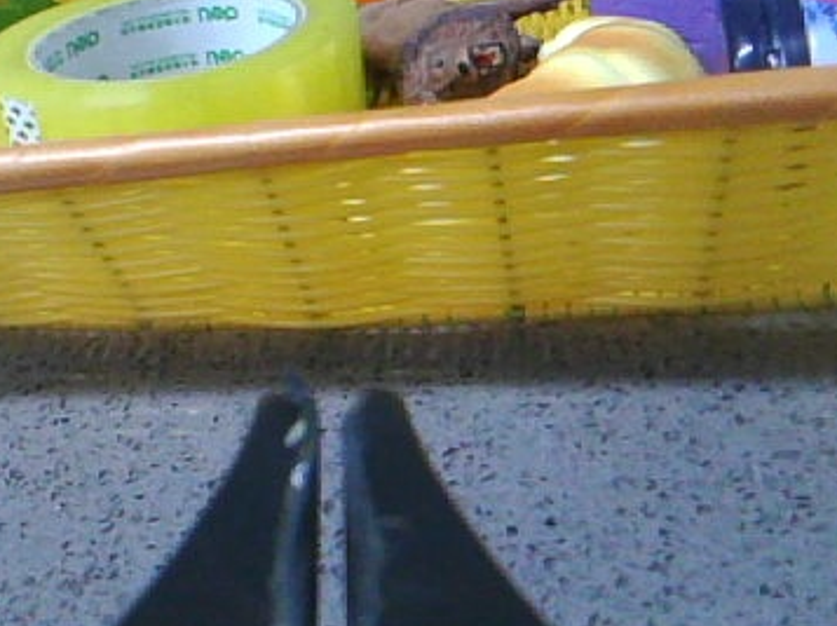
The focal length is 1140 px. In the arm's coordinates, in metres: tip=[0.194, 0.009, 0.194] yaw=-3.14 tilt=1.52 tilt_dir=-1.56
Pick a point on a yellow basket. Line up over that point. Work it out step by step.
Yellow basket: at (807, 186)
Spot straight below the gripper: below the image
Offset right in the image: about 0.089 m
Offset up in the image: about 0.102 m
Image right, in the arm's axes = (cos(yaw), sin(yaw)) = (cos(-3.14), sin(-3.14)) = (-1.000, -0.002)
Image up, in the arm's axes = (-sin(yaw), cos(yaw)) = (0.002, -1.000)
Move = offset right * image right + offset up * image up = 0.089 * (-1.000, -0.002) + 0.102 * (0.002, -1.000) = (-0.089, -0.102) m
Goal = tip + move = (0.194, 0.009) + (-0.089, -0.102) = (0.105, -0.093) m
Distance to move = sqrt((-0.089)^2 + (-0.102)^2) = 0.135 m
Lined up before the move (within 0.02 m)? 0.135 >= 0.02, so no
